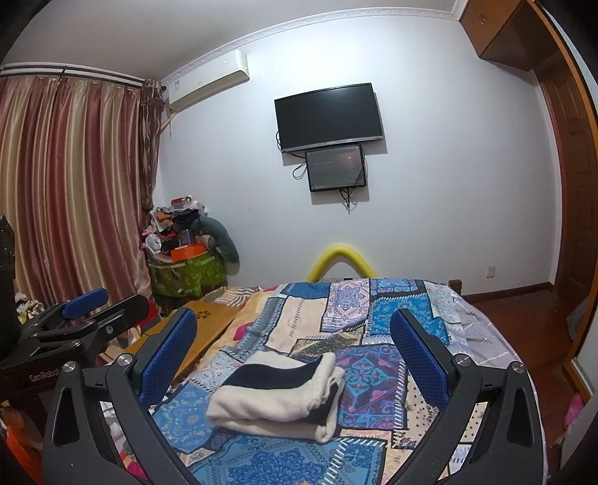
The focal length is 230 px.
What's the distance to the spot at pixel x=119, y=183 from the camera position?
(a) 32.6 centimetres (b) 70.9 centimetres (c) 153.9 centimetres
c
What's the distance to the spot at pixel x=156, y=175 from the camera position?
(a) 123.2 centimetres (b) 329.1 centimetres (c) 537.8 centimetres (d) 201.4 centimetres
d
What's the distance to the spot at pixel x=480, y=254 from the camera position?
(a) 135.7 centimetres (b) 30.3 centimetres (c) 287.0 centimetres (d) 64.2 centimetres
a
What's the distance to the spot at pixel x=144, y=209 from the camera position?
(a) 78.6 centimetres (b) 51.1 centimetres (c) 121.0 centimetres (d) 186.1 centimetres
d
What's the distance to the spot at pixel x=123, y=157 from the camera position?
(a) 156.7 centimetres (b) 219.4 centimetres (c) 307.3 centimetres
a
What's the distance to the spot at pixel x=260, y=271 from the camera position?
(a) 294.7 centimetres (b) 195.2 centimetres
b
